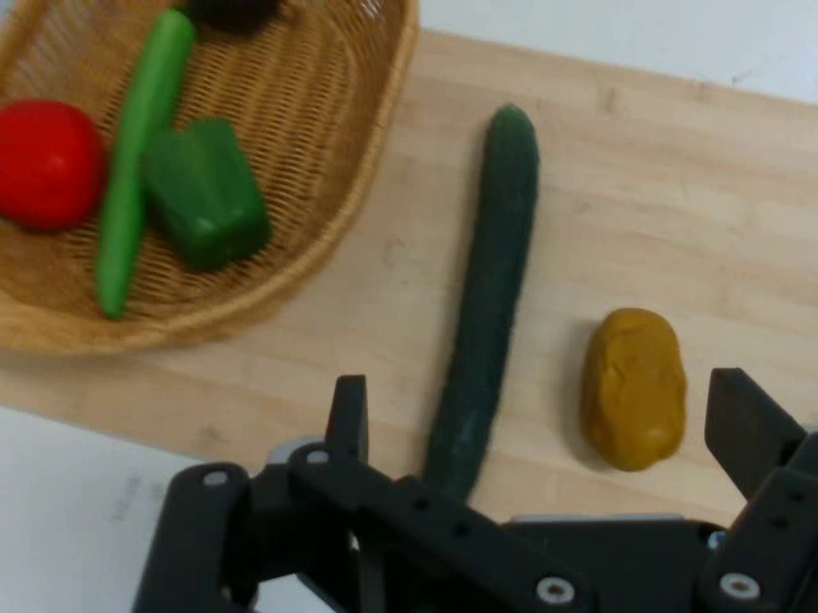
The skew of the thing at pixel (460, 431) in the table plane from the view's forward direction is 11°.
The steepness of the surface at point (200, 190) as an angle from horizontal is 7°.
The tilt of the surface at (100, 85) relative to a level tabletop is 18°.
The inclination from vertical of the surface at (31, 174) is 53°.
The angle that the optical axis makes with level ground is 64°.
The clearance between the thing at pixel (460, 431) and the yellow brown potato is 4.4 cm.
